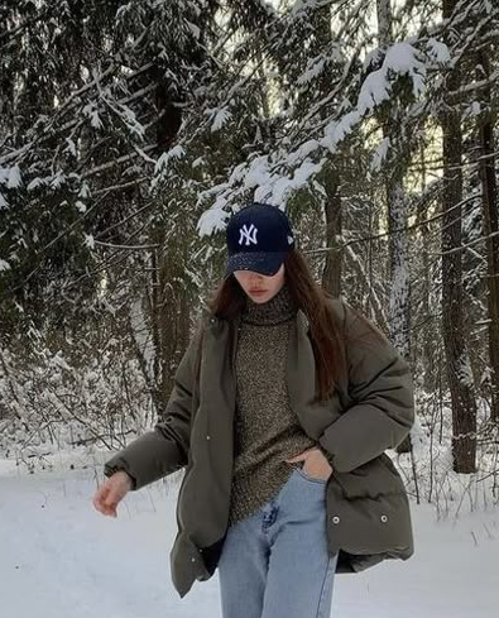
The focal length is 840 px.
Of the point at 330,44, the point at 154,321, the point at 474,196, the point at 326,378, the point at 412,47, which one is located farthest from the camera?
the point at 154,321

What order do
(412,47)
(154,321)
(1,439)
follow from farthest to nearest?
(1,439)
(154,321)
(412,47)

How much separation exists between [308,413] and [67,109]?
8.96 meters

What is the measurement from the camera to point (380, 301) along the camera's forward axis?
68.8ft

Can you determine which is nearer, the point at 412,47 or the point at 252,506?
the point at 252,506

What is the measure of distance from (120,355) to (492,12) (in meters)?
10.1

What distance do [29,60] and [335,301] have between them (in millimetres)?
9344

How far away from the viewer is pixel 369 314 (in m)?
18.5

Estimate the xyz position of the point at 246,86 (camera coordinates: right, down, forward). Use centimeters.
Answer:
(-1, -195, 758)

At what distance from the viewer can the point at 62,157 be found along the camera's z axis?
35.0 feet

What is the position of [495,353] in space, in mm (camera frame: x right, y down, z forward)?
(2278, 407, 7611)

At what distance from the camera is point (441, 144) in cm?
995

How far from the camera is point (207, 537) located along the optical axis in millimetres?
2465

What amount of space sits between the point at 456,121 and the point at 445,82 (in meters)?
2.07

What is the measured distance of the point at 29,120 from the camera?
444 inches

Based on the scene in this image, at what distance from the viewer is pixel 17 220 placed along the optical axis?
10.2m

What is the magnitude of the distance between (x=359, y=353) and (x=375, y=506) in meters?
0.46

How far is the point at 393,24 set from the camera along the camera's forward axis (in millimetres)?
7439

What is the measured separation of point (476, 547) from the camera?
6136mm

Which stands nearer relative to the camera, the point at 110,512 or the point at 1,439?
the point at 110,512

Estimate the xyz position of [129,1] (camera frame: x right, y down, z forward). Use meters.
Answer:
(-1.33, -3.44, 9.83)

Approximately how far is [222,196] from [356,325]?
12.9 feet

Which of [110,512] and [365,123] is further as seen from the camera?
[365,123]
